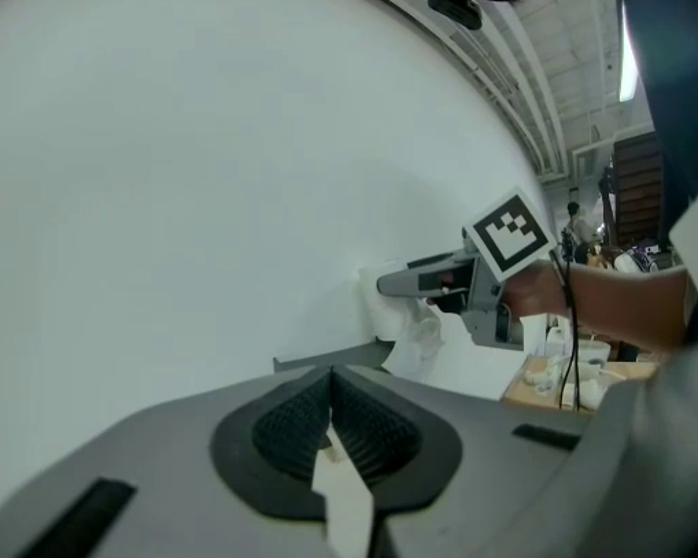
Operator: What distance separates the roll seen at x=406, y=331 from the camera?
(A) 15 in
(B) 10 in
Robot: B
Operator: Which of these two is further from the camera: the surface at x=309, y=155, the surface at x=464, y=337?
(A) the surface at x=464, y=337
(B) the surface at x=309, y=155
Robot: A
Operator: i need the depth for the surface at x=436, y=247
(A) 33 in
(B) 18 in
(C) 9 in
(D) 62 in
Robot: B
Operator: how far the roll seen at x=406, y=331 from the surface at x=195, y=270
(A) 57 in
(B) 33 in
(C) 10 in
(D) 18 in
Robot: C
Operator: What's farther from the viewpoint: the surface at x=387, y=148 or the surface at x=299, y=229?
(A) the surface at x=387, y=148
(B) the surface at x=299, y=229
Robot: A
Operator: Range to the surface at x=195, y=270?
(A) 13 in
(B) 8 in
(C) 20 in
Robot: B
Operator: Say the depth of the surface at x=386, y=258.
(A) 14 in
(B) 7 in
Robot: A
